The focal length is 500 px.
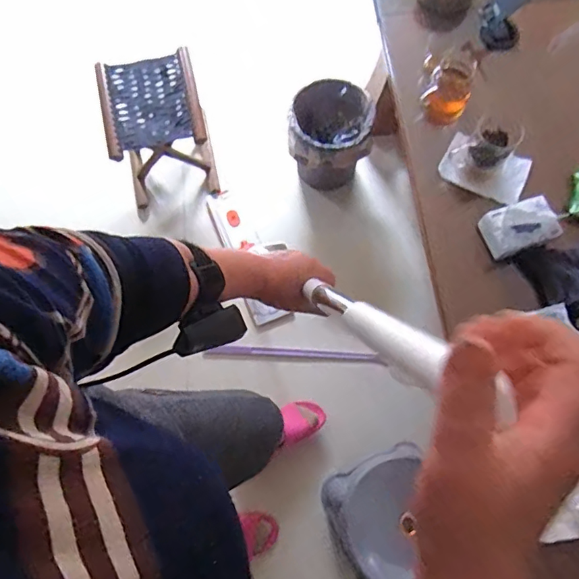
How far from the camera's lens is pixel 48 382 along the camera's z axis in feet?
0.678

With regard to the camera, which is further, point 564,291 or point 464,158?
point 464,158

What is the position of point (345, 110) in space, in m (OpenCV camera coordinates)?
(0.163, -0.517, 1.445)

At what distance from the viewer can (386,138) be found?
167.1 centimetres

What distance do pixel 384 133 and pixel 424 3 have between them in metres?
0.459

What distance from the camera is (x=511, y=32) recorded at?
1171 millimetres

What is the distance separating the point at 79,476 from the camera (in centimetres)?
19.5

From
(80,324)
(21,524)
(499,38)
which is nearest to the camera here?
(21,524)

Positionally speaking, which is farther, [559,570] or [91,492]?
[559,570]

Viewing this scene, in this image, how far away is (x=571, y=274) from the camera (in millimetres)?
954

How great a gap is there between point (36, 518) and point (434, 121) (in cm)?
112.2

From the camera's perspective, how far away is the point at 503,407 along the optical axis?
220 millimetres

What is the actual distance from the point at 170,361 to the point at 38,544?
1.230m

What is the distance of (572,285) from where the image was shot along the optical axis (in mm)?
946

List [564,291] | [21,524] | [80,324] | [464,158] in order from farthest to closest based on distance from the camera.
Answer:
[464,158] > [564,291] > [80,324] > [21,524]

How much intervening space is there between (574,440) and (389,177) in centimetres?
155.4

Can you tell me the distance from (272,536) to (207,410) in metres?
0.760

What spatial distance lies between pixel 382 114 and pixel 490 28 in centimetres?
51.8

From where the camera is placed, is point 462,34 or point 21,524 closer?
point 21,524

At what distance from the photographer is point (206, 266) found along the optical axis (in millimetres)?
478

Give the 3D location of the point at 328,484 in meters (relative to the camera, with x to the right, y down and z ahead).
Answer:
(0.103, 0.506, 1.303)

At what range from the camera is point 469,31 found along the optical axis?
1.251 metres

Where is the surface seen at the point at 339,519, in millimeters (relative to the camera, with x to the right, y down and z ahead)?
(117, 542, 1178)
